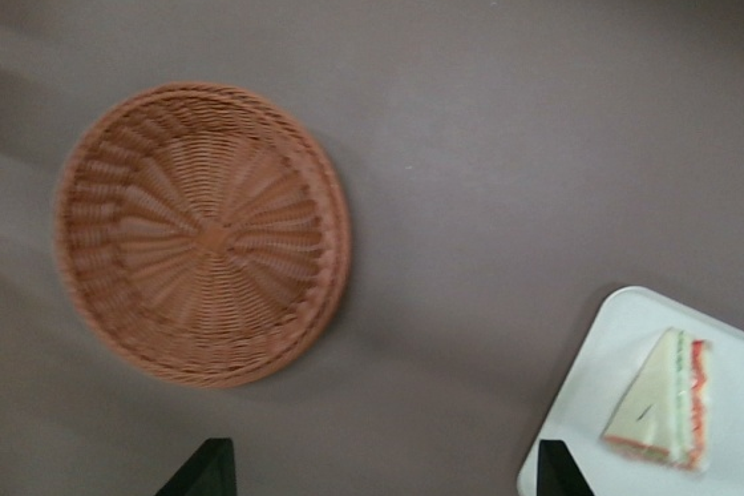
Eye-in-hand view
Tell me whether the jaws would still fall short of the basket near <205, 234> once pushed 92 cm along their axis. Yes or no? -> no
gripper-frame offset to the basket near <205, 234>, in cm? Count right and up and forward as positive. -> [-21.8, 3.9, 38.4]
